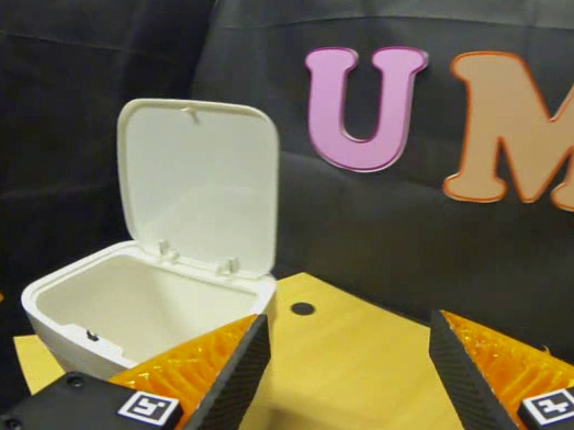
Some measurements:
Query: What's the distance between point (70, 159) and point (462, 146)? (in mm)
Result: I get 1027 mm.
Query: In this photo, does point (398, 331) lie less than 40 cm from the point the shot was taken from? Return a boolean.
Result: false
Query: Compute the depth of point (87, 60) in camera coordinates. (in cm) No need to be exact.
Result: About 83 cm.
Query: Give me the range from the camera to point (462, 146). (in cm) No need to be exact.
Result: Its depth is about 65 cm.
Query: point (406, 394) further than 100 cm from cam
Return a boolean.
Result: false
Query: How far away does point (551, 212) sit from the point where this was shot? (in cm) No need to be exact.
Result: About 55 cm from the camera.
